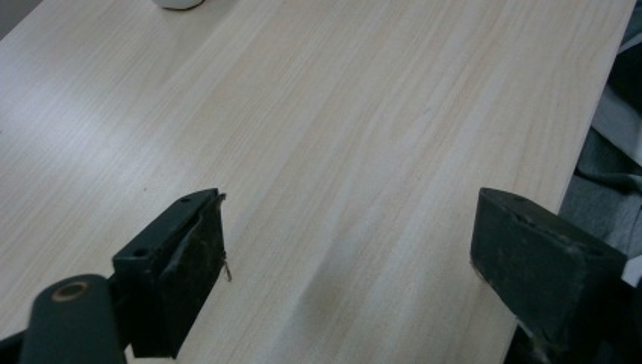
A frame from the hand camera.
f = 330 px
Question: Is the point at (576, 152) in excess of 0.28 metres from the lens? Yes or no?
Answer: No

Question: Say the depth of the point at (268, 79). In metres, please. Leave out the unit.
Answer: 0.194

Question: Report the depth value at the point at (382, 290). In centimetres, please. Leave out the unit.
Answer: 12.0

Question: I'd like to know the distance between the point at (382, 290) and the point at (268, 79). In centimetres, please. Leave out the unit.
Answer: 13.5

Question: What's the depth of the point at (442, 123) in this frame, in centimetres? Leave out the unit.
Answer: 14.2

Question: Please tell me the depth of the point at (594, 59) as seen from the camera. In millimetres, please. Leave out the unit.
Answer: 132

